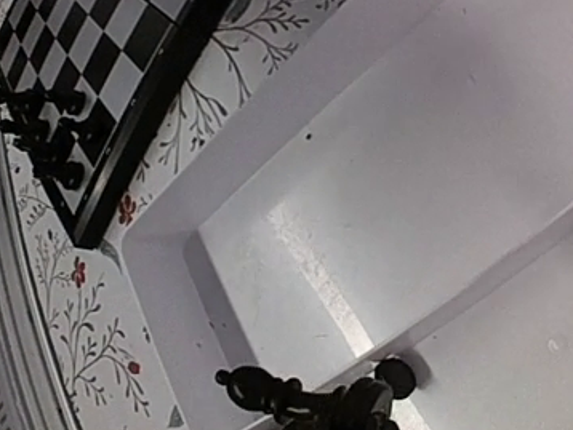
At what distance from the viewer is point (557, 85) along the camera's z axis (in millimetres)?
164

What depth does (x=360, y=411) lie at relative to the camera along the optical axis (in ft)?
0.310

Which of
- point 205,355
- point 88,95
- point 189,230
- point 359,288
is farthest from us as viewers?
point 88,95

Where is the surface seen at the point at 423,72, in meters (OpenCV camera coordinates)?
(0.051, -0.054, 0.196)

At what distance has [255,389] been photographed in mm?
109

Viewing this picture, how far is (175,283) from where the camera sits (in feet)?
0.825

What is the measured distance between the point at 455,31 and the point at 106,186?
0.667 feet

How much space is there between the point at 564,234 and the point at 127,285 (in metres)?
0.228

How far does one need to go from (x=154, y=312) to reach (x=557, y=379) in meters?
0.162

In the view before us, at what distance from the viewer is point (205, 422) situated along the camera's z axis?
0.210m

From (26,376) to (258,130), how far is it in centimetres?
28.6

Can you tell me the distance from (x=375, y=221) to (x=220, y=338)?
9.4 centimetres

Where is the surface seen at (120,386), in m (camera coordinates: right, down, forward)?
(-0.095, 0.098, 0.294)

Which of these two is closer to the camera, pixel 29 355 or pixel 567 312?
pixel 567 312

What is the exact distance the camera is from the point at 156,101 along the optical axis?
0.282 metres

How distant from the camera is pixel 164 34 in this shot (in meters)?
0.277

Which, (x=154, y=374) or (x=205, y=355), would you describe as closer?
(x=205, y=355)

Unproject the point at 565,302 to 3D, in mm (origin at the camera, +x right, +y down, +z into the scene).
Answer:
(88, 30, 156)

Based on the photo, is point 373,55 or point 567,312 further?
point 373,55

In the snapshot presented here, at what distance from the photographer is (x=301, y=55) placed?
19.0 centimetres

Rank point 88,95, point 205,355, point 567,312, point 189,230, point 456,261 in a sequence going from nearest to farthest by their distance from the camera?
point 567,312 → point 456,261 → point 205,355 → point 189,230 → point 88,95

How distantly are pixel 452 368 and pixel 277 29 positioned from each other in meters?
0.169

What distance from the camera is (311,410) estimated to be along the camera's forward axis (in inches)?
3.96
